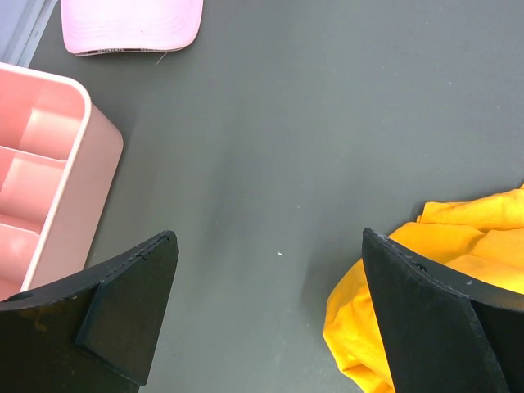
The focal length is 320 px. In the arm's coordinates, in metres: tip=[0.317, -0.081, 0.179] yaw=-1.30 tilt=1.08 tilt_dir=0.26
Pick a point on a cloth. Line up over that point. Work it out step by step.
Cloth: at (476, 237)
Going straight down, the gripper lands at: (266, 251)
Error right in the picture ~ 0.183 m
Error up in the picture ~ 0.010 m
Picture right, in the arm's axes = (cos(yaw), sin(yaw)) = (cos(-1.30), sin(-1.30)) = (0.267, -0.964)
Picture up, in the arm's axes = (-sin(yaw), cos(yaw)) = (0.964, 0.267)
Move = error right * picture right + error up * picture up = 0.183 * (0.267, -0.964) + 0.010 * (0.964, 0.267) = (0.059, -0.174) m
Goal = tip + move = (0.317, -0.081) + (0.059, -0.174) = (0.376, -0.255) m
Length of the move = sqrt(0.059**2 + (-0.174)**2) = 0.184 m
Lined up before the move (within 0.02 m)? 0.184 >= 0.02, so no
